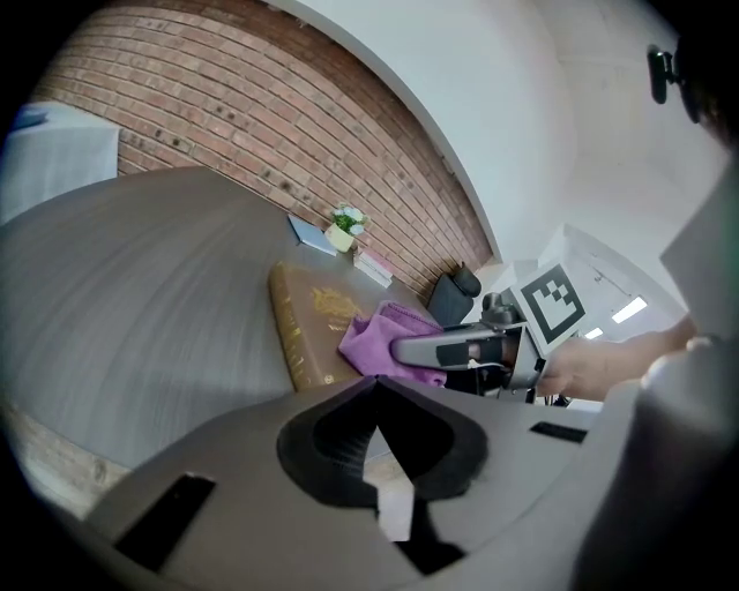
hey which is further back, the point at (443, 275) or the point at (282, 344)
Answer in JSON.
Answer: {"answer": "point at (443, 275)"}
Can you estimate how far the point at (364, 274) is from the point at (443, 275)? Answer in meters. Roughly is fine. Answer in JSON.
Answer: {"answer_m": 0.70}
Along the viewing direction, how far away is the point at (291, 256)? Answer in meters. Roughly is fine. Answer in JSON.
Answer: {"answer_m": 0.38}
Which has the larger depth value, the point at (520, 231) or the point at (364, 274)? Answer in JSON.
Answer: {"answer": "point at (520, 231)"}
